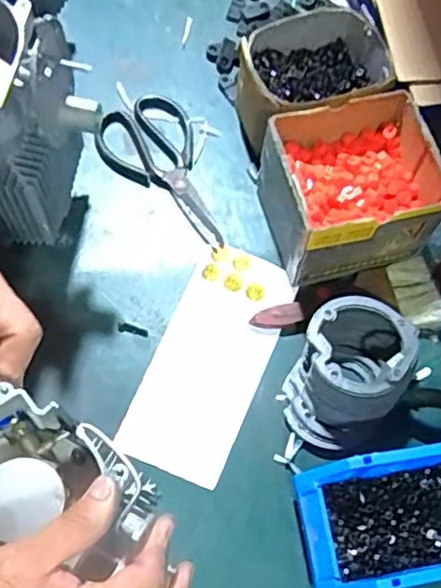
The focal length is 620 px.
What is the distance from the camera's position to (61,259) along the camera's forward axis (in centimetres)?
65.8

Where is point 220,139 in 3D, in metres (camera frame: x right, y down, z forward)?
(0.001, -0.167, 0.741)

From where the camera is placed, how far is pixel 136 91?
0.763 m

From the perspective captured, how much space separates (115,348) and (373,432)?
0.880 feet

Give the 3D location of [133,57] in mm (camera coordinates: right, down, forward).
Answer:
(-99, -264, 786)

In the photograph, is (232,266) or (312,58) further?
(312,58)

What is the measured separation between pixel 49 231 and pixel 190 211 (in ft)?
0.529

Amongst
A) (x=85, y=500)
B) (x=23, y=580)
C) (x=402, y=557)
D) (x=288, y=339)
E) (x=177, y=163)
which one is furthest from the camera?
(x=177, y=163)

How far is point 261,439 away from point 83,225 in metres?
0.295

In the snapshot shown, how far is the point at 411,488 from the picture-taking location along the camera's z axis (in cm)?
55.3

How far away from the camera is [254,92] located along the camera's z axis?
66.8 cm

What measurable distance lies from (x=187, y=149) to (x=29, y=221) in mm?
218

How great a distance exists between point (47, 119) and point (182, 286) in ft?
0.672

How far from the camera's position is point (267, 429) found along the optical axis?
59.4cm

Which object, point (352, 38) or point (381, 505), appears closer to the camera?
point (381, 505)

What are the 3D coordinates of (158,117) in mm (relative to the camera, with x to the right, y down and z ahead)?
(-68, -192, 751)

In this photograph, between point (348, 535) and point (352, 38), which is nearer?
point (348, 535)

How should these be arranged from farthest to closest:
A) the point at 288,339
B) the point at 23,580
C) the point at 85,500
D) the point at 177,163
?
the point at 177,163 → the point at 288,339 → the point at 85,500 → the point at 23,580

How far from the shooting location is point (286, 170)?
0.604 m

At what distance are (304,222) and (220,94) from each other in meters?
0.258

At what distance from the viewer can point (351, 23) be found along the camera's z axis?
729 mm

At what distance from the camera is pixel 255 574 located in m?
0.523

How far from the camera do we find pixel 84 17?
0.816 metres
